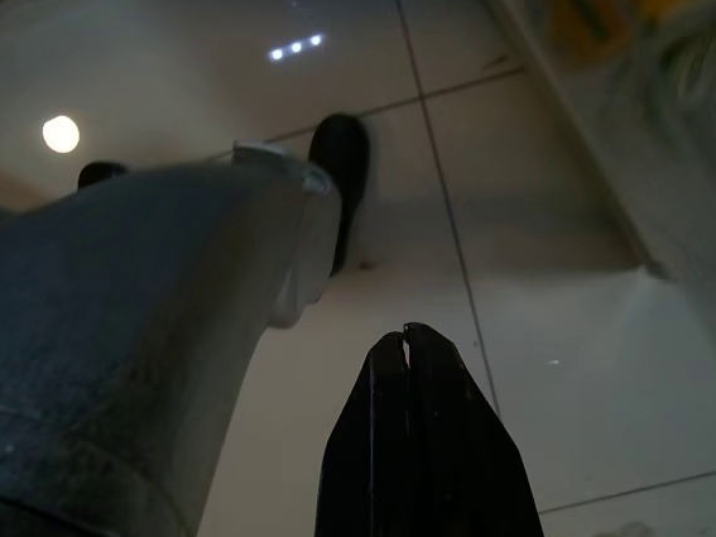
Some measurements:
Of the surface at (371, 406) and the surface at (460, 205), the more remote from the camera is the surface at (460, 205).
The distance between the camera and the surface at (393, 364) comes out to 8.9 cm.
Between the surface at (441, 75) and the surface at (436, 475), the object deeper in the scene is the surface at (441, 75).
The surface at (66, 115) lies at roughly 61.7 cm from the camera.
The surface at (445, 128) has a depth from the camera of 61.3 cm.
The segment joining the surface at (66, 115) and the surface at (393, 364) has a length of 67.1 cm.
